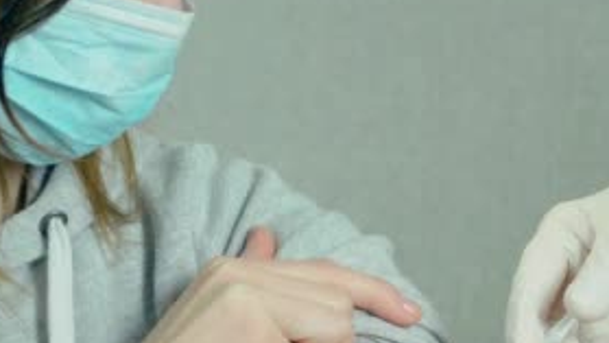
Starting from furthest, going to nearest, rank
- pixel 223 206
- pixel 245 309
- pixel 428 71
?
pixel 428 71 → pixel 223 206 → pixel 245 309

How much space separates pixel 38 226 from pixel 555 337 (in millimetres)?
468

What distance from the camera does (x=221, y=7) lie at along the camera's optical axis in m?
2.06

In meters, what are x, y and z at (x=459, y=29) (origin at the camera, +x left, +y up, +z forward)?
(-0.23, 0.21, 1.98)

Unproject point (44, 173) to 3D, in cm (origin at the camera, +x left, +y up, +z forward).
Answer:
(22, 0, 119)

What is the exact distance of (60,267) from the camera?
1.11 m

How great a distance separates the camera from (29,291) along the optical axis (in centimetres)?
112

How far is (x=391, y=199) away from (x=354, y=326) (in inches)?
36.5

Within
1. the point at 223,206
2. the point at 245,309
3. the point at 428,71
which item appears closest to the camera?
the point at 245,309

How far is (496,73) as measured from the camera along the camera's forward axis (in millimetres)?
1981

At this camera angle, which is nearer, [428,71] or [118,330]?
[118,330]

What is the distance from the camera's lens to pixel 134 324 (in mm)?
1160

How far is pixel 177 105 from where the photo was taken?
209 cm

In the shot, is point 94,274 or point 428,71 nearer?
point 94,274

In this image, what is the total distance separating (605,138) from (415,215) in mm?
315

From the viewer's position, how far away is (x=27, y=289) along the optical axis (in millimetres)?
1120

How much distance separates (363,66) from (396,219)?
240 millimetres

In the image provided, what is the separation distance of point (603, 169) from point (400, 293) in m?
0.88

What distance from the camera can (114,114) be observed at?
1.10m

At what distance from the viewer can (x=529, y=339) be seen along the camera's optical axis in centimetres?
120

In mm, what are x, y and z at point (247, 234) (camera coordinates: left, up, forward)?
(51, -58, 1231)

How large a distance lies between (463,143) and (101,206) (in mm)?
955

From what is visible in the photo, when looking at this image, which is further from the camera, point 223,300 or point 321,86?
point 321,86
